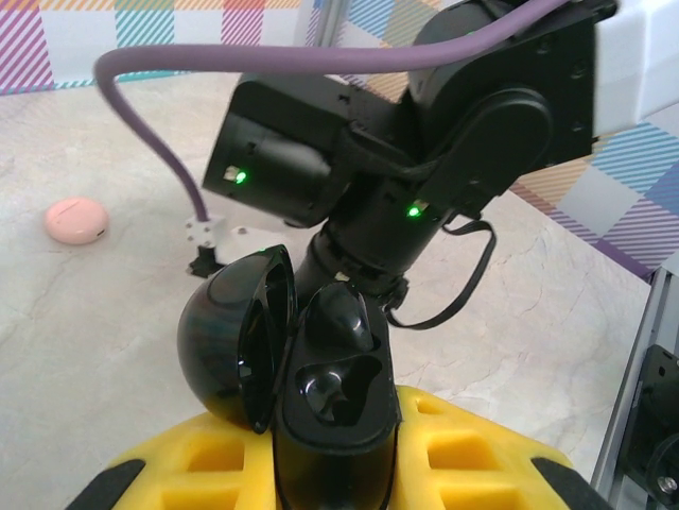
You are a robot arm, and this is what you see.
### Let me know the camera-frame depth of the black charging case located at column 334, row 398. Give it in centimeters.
Around 7.3 cm.

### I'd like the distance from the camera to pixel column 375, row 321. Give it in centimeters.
Maybe 9.2 cm.

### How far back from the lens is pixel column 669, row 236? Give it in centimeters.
Pixel column 669, row 236 sits about 62.3 cm away.

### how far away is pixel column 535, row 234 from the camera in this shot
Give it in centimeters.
Estimated at 60.2 cm.

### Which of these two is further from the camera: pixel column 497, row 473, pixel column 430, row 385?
It would be pixel column 430, row 385.

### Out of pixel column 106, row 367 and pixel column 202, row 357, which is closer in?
pixel column 202, row 357

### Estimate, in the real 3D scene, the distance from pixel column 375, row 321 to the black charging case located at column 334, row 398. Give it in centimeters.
That's roughly 2.4 cm.

